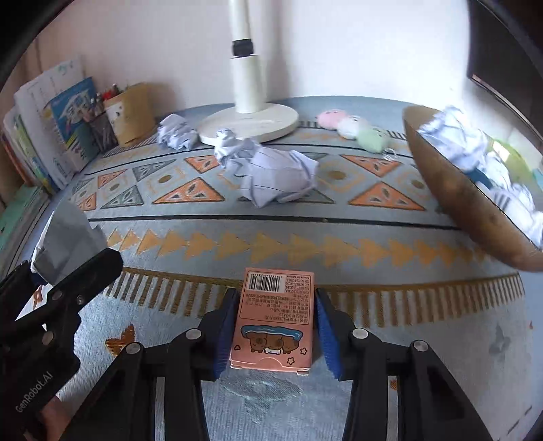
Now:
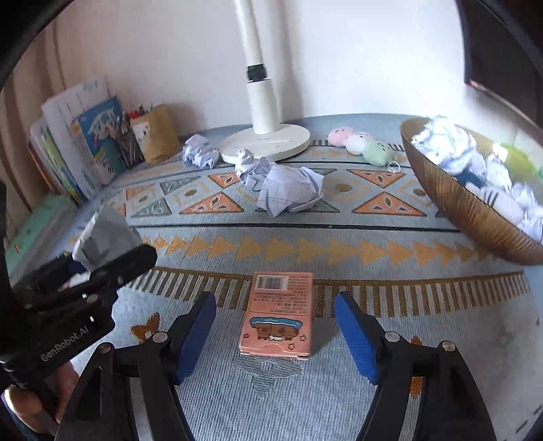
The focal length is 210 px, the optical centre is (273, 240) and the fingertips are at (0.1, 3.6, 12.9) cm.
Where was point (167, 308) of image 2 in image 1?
[141, 319]
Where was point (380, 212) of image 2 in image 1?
[379, 205]
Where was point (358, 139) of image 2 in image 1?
[352, 123]
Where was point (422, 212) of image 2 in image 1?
[421, 206]
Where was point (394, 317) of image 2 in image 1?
[397, 325]
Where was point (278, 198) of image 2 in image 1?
[264, 186]
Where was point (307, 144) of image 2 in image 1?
[295, 125]
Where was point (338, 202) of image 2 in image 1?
[332, 191]
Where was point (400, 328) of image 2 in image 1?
[403, 337]
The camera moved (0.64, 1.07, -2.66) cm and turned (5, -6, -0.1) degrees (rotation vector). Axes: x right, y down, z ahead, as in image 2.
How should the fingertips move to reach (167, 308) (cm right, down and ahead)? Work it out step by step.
In image 1: (141, 319)
Lens distortion: too large to triangulate
Estimated depth ≈ 15.1 cm
Right of the camera ≈ -8.9 cm
Down from the camera ≈ 5.6 cm
Offset = (right, down, depth) - fingertips = (-8.9, 5.6, 15.1) - (0.1, 3.6, 12.9) = (-9.0, 2.0, 2.2) cm
Is that point where the fingertips would close? no
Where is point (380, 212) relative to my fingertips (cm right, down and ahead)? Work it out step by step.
In image 1: (379, 205)
Lens distortion: significant, but it mostly cancels in the depth
Without the rotation = (379, 205) rotated by (-5, 6, 0.1) degrees = (407, 222)
Shift in x = 407 - 380 = 27 px
Pixels from centre = 407 - 273 = 134 px
Depth = (focal length · move right - pixels from centre · move ahead) / shift = (210 · 0.64 - 134 · (-2.66)) / 27 = (134.4 - (-356.44)) / 27 = 490.84 / 27 = 18.2 cm
Right of the camera ≈ 10.3 cm
Down from the camera ≈ -2.7 cm
Offset = (right, down, depth) - fingertips = (10.3, -2.7, 18.2) - (0.1, 3.6, 12.9) = (10.2, -6.3, 5.3) cm
Is that point where the fingertips would close? no
